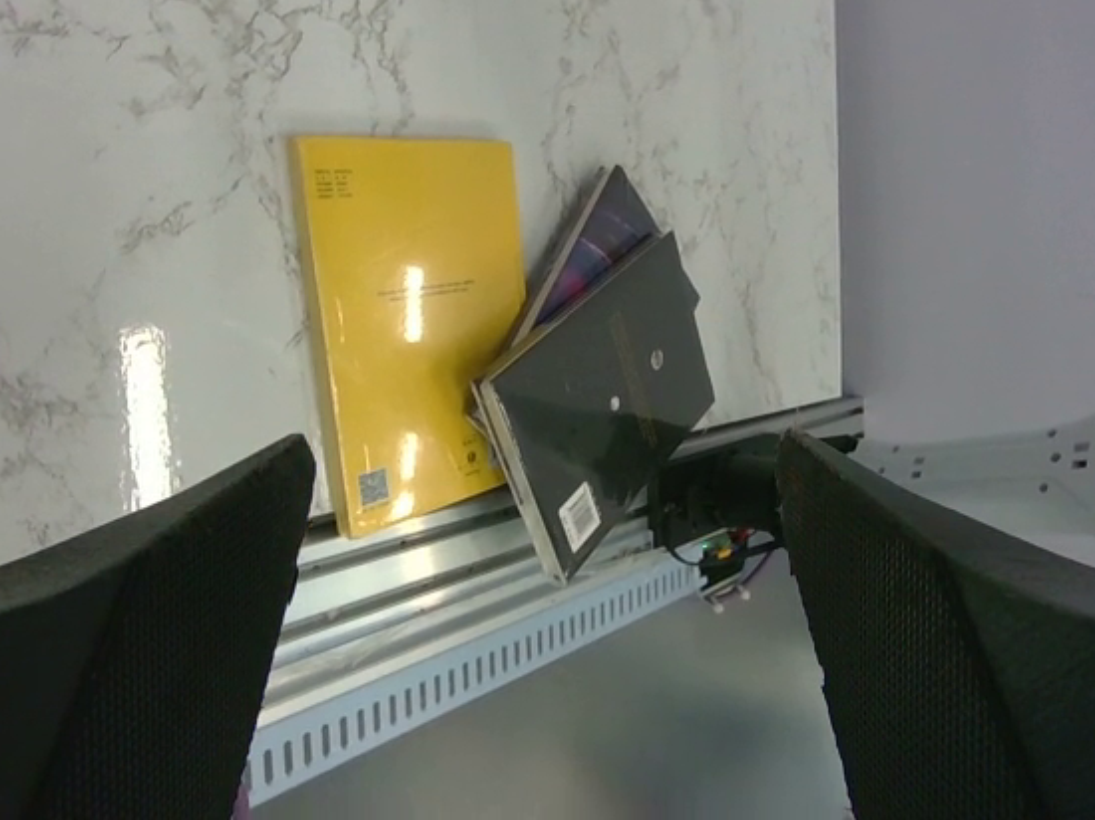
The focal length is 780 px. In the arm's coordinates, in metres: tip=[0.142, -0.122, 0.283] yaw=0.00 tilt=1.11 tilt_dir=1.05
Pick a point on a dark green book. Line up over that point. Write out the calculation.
Dark green book: pixel (590, 403)
Spot straight below the gripper: (106, 392)
Gap right in the image ~ 0.267 m
Gap up in the image ~ -0.016 m
Image right, in the arm's axes = (cos(yaw), sin(yaw)) = (cos(0.00), sin(0.00)) = (1.000, 0.000)
Image up, in the arm's axes = (-sin(yaw), cos(yaw)) = (0.000, 1.000)
Move = gap right * image right + gap up * image up = 0.267 * (1.000, 0.000) + (-0.016) * (0.000, 1.000) = (0.267, -0.016) m
Target = tip + move = (0.142, -0.122) + (0.267, -0.016) = (0.409, -0.138) m
Length of the move = sqrt(0.267**2 + (-0.016)**2) = 0.267 m
Lined up already (within 0.02 m)? 0.267 >= 0.02, so no
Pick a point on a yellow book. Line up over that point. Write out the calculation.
Yellow book: pixel (409, 221)
Spot straight below the gripper: (106, 392)
Gap right in the image ~ 0.153 m
Gap up in the image ~ 0.092 m
Image right, in the arm's axes = (cos(yaw), sin(yaw)) = (cos(0.00), sin(0.00)) = (1.000, 0.000)
Image up, in the arm's axes = (-sin(yaw), cos(yaw)) = (0.000, 1.000)
Move = gap right * image right + gap up * image up = 0.153 * (1.000, 0.000) + 0.092 * (0.000, 1.000) = (0.153, 0.092) m
Target = tip + move = (0.142, -0.122) + (0.153, 0.092) = (0.295, -0.030) m
Length of the move = sqrt(0.153**2 + 0.092**2) = 0.179 m
Lined up already (within 0.02 m)? 0.179 >= 0.02, so no
